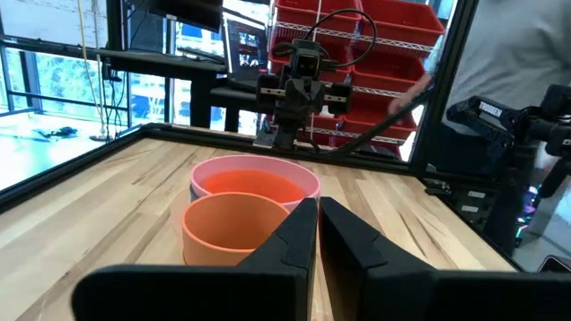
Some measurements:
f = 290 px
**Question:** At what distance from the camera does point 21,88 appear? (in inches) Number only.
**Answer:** 124.0

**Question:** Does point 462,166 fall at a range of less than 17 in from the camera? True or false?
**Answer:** false

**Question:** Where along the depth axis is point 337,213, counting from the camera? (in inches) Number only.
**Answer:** 3.4

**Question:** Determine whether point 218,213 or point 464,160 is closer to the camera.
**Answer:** point 218,213

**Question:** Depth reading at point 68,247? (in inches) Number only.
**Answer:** 13.3

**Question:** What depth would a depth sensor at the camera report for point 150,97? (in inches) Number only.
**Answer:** 131.3

